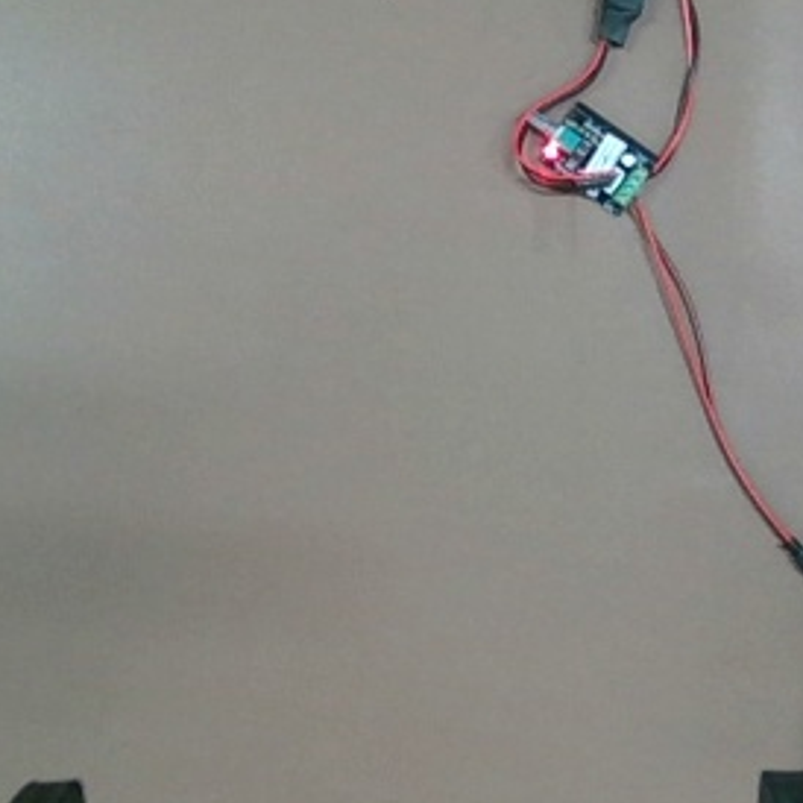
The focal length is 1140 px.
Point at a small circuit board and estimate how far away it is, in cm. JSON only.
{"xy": [587, 147], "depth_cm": 55.1}
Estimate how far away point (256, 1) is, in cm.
54.9
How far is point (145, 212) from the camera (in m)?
0.56
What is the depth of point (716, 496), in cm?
58.0
